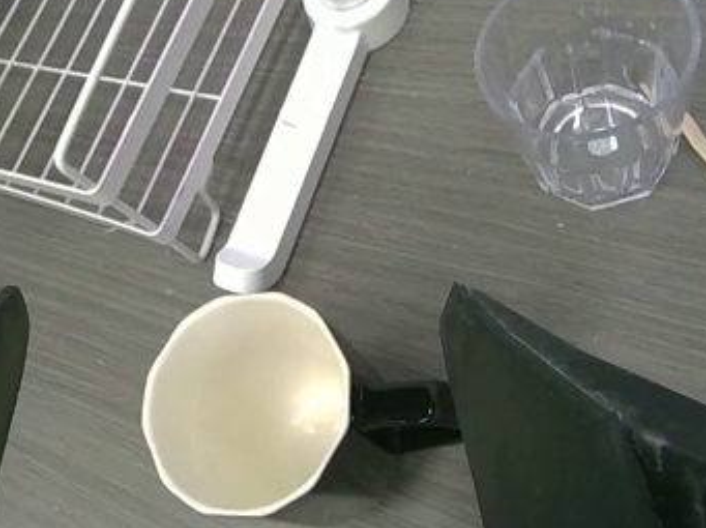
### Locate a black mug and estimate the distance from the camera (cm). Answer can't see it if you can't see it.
(245, 404), 34 cm

